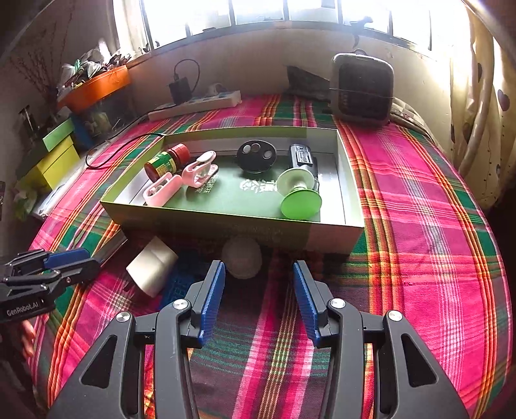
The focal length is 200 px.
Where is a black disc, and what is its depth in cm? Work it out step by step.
Position in the image: (255, 154)
Edge pixels: (236, 156), (276, 156)
Span in pixels = 276 - 236 = 40 px
Physical span ≈ 4.5 cm
Distance from the camera = focal length * physical span / span in pixels = 200 * 4.5 / 40 = 22.5 cm
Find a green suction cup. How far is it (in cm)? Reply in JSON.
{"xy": [302, 202], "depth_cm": 15.1}
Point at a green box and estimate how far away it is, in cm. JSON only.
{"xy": [335, 228], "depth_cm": 12.2}
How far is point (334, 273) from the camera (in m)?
0.133
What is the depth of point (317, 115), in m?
0.333
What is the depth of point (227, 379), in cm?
9.1
